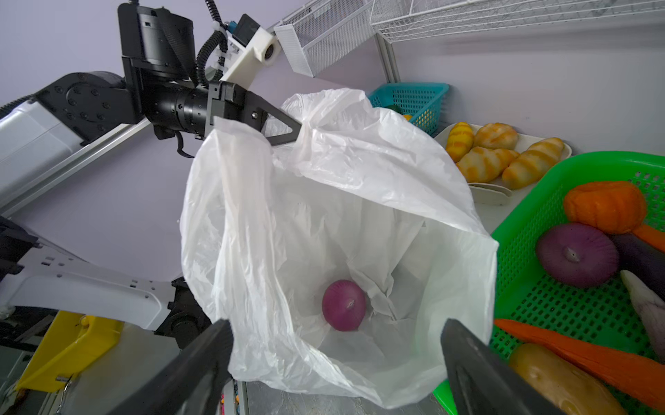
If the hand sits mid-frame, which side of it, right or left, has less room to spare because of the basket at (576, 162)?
Right.
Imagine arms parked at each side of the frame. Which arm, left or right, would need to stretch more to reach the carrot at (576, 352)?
Left.
